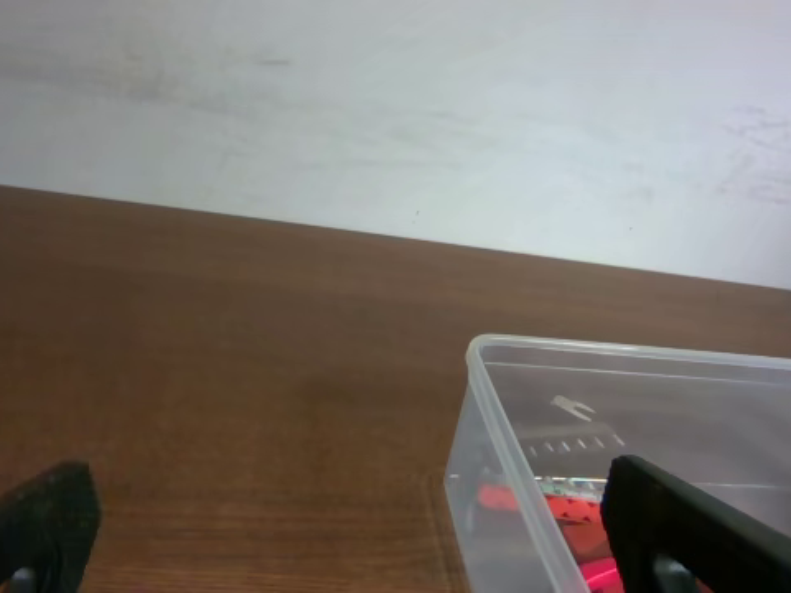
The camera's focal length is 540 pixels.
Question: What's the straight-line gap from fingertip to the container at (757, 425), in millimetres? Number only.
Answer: 354

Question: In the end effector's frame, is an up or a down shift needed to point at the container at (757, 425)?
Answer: down

